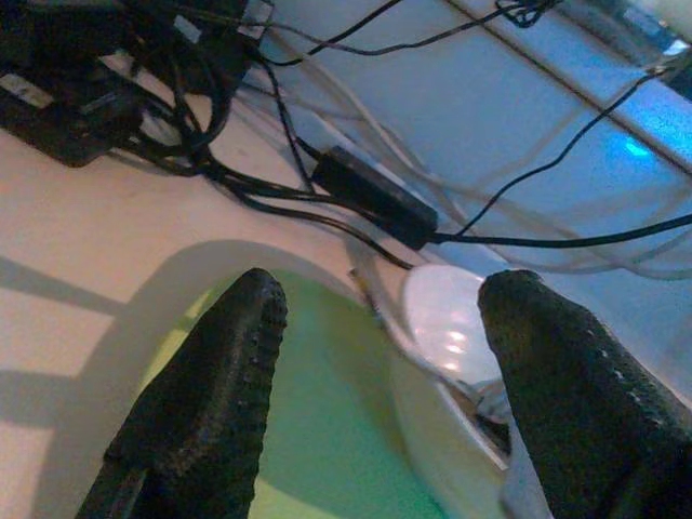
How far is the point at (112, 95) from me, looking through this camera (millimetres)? 253 mm.
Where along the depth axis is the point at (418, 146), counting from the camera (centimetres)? 43.7 cm.
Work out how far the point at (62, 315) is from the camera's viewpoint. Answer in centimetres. 16.6 cm.
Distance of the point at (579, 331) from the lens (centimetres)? 7.3 cm.
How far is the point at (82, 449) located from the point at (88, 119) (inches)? 7.0 in.
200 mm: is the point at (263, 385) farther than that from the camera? No.
